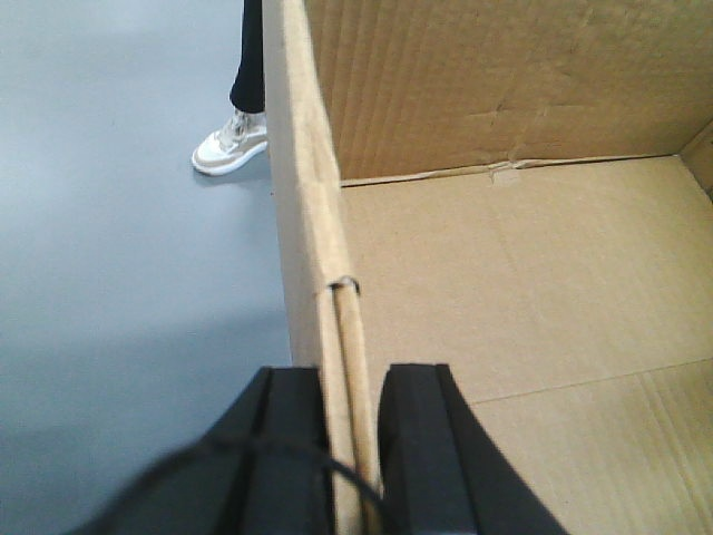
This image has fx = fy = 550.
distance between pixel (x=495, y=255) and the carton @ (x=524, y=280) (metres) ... 0.022
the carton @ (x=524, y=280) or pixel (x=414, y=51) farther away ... carton @ (x=524, y=280)
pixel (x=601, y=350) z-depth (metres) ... 0.317
